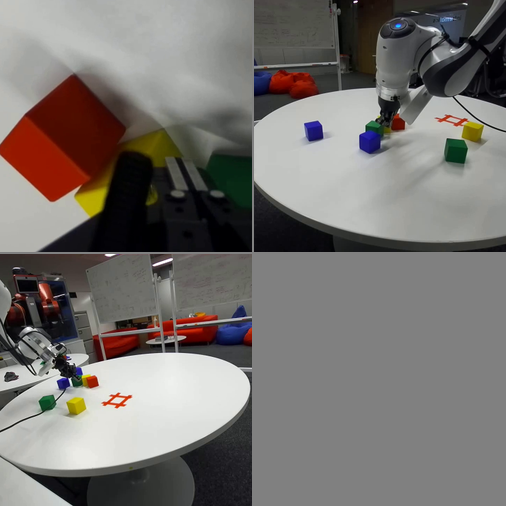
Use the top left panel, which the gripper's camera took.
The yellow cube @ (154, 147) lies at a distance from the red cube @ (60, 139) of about 5.5 cm.
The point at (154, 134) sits 20.5 cm from the camera.
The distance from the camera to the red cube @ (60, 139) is 18.1 cm.
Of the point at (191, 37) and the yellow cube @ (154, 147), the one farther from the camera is the yellow cube @ (154, 147).
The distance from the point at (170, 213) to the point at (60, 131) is 9.5 cm.
